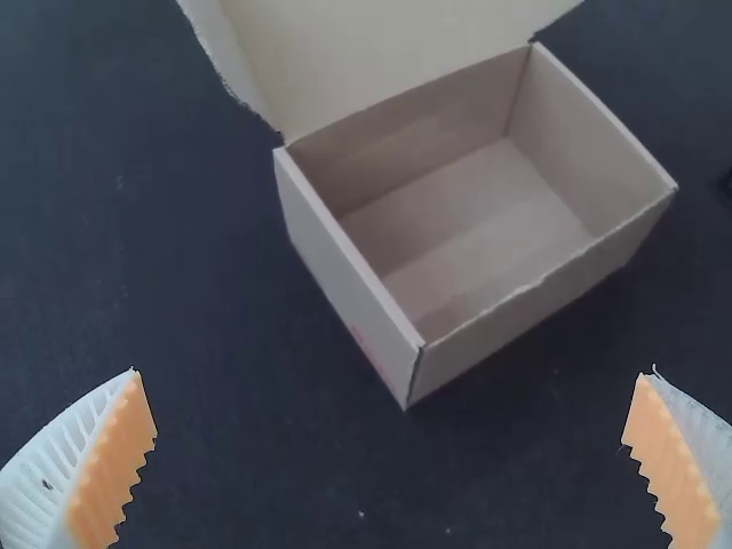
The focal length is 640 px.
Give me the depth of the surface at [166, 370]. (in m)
0.341 metres
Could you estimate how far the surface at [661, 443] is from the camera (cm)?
10.7 centimetres
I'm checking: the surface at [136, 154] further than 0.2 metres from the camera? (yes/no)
Yes
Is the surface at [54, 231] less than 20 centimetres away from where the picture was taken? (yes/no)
No
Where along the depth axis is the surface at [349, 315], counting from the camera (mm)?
339 millimetres
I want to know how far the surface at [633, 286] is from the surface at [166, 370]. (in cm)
29.3 centimetres
